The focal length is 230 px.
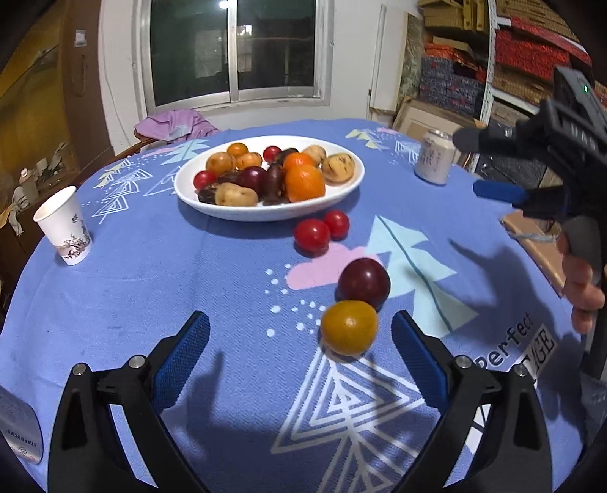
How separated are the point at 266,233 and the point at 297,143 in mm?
223

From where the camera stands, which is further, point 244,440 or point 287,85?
point 287,85

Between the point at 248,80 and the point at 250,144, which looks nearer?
the point at 250,144

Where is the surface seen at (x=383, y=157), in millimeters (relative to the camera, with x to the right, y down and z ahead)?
(167, -185, 422)

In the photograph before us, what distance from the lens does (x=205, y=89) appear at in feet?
3.634

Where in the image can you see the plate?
(353,182)

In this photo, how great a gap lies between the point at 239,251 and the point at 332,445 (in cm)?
18.2

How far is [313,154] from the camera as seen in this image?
296 millimetres

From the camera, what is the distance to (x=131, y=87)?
80.3 cm

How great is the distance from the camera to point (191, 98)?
3.645ft

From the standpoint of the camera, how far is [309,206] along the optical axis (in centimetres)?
21.8

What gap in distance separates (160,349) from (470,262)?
0.284m

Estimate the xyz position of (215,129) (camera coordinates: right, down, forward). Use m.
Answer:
(-0.373, -0.533, 0.885)

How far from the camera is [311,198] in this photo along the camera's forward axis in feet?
0.758

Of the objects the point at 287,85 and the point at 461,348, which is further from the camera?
the point at 287,85

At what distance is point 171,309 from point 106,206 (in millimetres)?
286

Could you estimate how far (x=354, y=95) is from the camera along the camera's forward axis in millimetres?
1257

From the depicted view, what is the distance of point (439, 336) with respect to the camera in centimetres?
15.2
